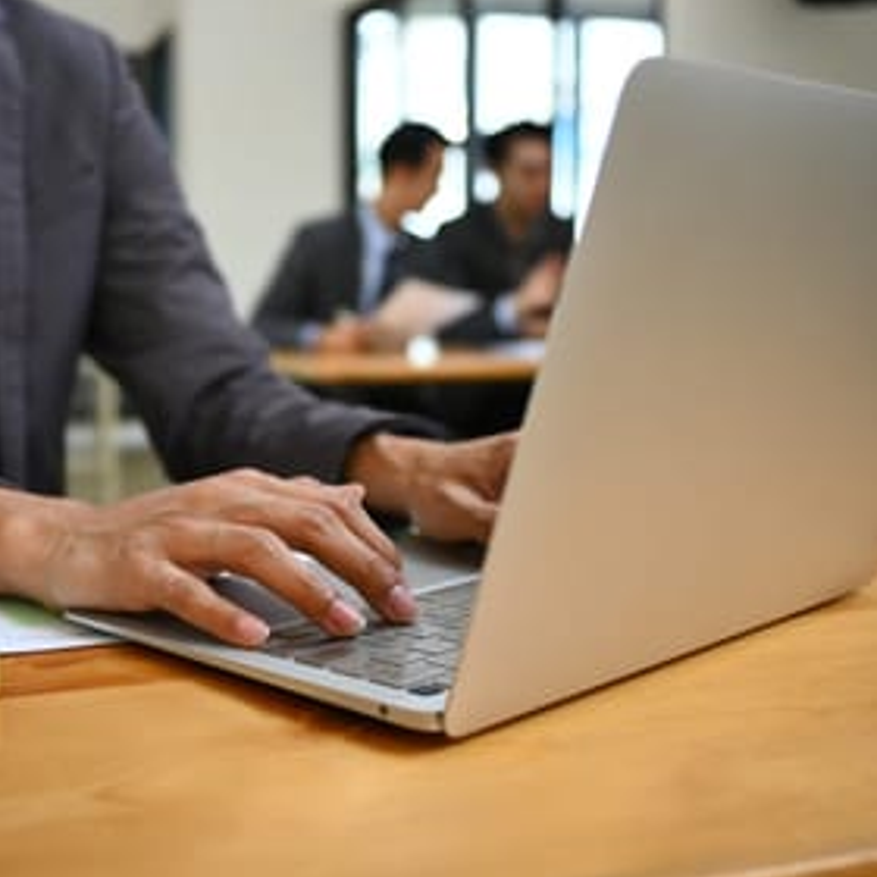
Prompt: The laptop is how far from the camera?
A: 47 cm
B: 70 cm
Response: B: 70 cm

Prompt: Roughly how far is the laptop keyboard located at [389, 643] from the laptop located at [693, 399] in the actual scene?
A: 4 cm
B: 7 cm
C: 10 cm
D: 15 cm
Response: D: 15 cm

